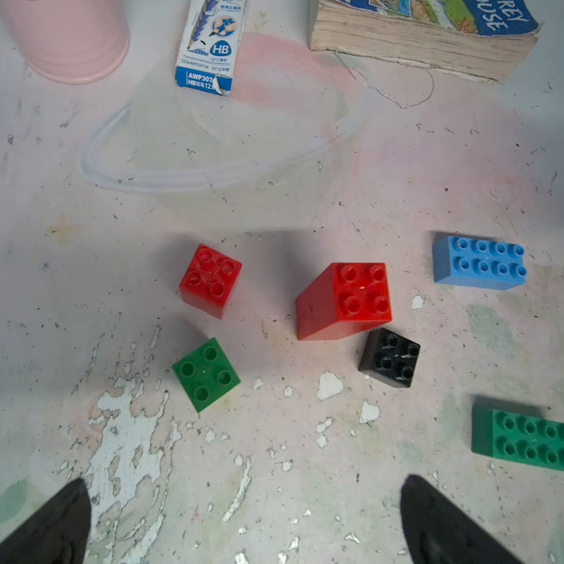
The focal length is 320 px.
The distance from the gripper fingertips to the glossy green square brick located at (206, 374) is what in cm? Roughly is fine.
10 centimetres
